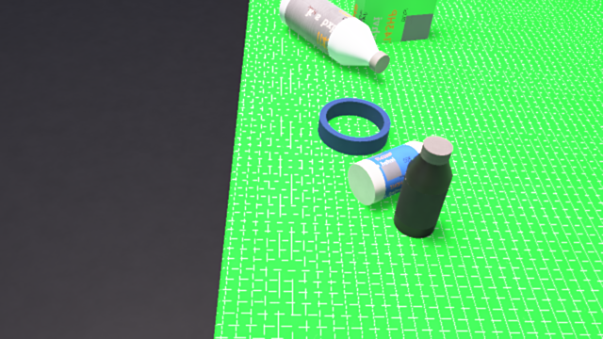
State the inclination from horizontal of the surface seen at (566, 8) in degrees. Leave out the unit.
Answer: 0
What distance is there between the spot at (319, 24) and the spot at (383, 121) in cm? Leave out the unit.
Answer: 21.2
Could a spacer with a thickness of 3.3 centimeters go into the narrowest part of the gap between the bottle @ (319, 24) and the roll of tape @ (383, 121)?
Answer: Yes
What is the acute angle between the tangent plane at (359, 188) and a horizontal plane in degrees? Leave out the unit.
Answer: 90
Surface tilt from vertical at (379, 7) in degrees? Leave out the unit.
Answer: 0
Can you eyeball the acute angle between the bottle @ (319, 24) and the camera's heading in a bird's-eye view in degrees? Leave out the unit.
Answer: 42
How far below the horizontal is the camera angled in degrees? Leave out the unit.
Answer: 42
